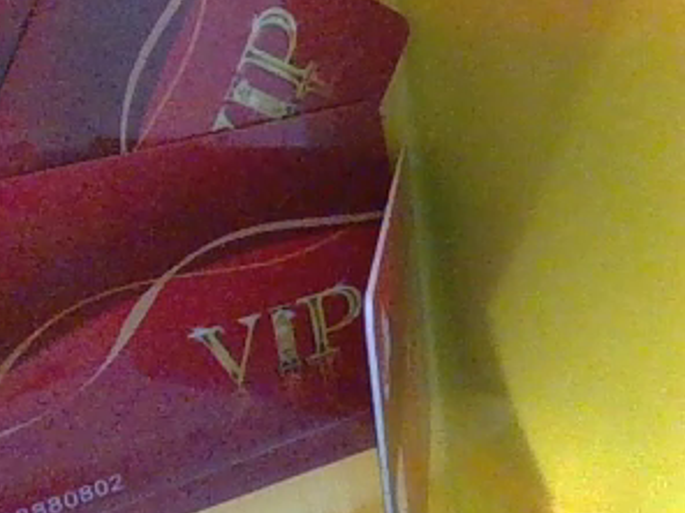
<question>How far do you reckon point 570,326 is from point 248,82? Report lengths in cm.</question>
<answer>6.2 centimetres</answer>
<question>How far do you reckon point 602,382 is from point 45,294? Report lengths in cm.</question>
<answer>8.1 centimetres</answer>
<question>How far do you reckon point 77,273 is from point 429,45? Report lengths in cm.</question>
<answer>6.5 centimetres</answer>
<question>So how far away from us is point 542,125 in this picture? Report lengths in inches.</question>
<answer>5.0 inches</answer>
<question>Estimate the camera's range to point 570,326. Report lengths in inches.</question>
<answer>5.3 inches</answer>
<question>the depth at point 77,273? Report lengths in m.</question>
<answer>0.138 metres</answer>
